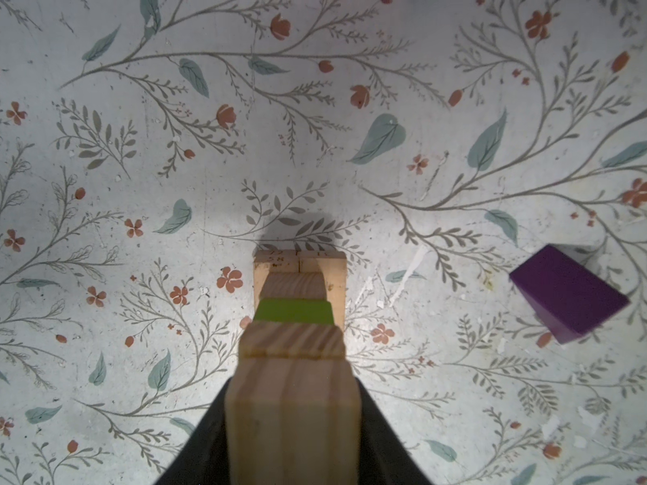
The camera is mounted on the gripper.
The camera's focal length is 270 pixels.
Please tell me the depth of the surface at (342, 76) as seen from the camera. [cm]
~15.2 cm

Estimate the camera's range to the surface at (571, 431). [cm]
~20.6 cm

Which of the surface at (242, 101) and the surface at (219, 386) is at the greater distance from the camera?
the surface at (219, 386)

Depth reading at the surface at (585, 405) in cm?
~20.2 cm

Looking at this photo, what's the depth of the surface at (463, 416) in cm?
~20.0 cm

